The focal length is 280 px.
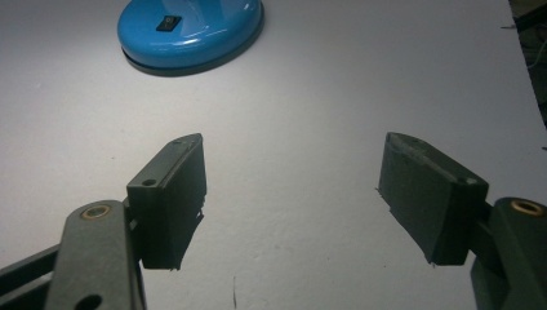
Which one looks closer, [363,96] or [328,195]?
[328,195]

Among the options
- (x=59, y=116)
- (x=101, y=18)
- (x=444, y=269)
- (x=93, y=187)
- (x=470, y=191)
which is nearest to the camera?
(x=470, y=191)

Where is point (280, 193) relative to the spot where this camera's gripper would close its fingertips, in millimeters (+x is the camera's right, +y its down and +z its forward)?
(-4, 17, 61)

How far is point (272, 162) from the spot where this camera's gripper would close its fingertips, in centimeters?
7.5

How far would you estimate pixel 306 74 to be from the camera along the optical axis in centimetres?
22.9

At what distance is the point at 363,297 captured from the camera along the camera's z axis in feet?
0.45

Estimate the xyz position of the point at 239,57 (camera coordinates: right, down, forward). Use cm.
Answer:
(-3.0, -8.7, 25.0)

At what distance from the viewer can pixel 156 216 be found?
0.07m

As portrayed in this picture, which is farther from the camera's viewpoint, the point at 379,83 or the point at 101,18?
the point at 101,18

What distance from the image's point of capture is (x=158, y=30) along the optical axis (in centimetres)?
24.4

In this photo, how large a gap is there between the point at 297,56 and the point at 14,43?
0.32 meters

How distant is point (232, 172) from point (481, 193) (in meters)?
0.14

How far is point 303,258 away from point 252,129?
3.80 inches

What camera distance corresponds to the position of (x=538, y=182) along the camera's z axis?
160 millimetres

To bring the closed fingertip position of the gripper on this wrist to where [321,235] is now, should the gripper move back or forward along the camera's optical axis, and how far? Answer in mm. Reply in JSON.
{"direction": "forward", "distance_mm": 44}

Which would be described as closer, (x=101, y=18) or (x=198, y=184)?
(x=198, y=184)

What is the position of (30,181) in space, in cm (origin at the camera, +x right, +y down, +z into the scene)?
(-17.5, 1.9, 20.1)

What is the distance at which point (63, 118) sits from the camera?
23.4 centimetres

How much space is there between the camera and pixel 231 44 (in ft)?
0.79

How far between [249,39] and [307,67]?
0.06 m

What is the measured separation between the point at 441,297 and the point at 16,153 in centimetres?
30.3

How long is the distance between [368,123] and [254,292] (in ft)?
0.43

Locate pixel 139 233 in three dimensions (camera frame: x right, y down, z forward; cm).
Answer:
(-3.4, 2.0, 7.0)

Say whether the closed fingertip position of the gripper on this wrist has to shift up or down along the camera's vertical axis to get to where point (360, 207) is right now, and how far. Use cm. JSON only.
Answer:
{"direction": "down", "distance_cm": 2.4}

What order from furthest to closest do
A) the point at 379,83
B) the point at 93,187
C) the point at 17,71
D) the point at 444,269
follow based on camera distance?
the point at 17,71 → the point at 379,83 → the point at 93,187 → the point at 444,269

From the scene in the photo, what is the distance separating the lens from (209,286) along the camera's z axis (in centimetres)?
14.8

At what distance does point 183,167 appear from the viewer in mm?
81
